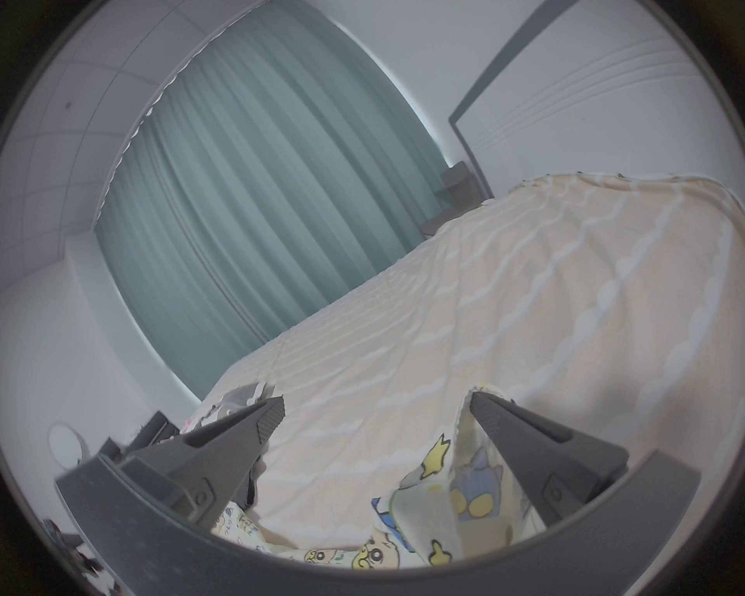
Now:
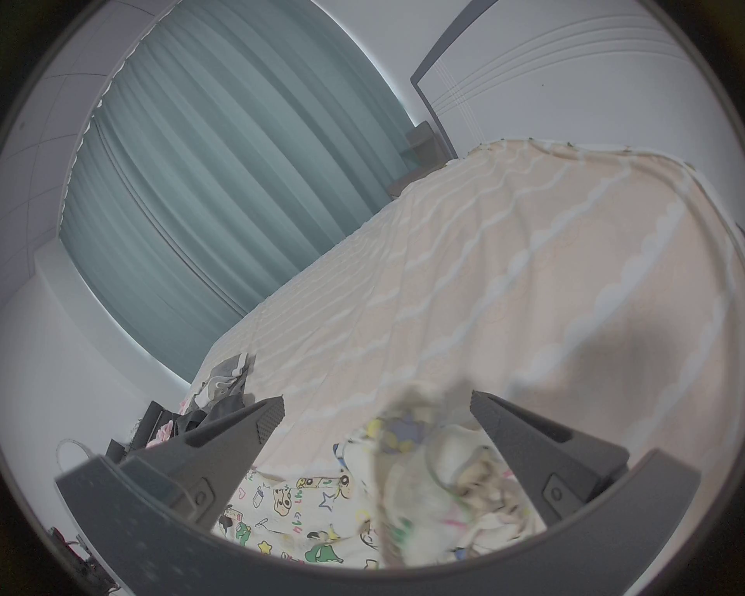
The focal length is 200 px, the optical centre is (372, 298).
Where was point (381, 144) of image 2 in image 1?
[416, 184]
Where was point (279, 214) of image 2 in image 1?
[313, 245]
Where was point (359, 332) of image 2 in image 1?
[404, 374]
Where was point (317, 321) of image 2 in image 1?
[348, 357]
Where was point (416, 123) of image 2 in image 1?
[451, 164]
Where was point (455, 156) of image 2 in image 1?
[491, 196]
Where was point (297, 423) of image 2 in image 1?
[321, 476]
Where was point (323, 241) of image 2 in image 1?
[354, 276]
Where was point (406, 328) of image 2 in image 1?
[467, 373]
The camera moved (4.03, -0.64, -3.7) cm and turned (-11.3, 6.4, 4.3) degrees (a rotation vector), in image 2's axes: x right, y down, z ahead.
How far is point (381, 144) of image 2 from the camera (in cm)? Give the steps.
Same point in image 1: (416, 184)
Lens distortion: too large to triangulate
Depth ≈ 104.1 cm
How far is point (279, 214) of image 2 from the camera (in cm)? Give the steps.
Same point in image 1: (313, 245)
Lens distortion: too large to triangulate
Depth ≈ 110.8 cm
